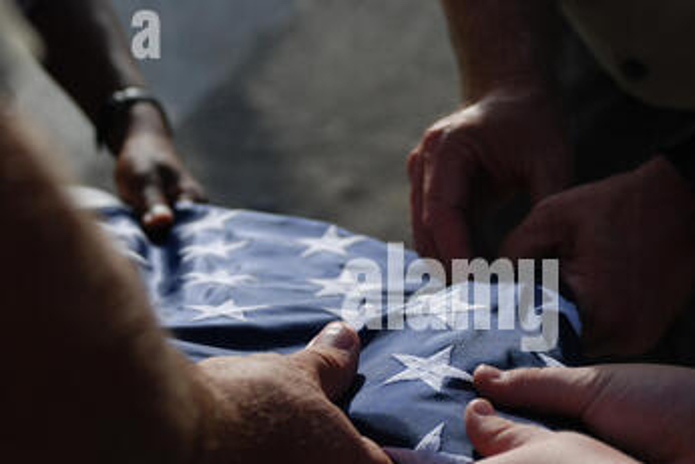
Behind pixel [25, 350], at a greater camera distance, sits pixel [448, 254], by 13 inches.
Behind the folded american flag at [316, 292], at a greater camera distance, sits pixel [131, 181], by 8 inches.
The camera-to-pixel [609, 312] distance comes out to 29 inches.
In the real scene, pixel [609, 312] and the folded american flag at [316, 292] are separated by 7 inches, point to point.
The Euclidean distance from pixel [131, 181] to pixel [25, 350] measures 20 inches.
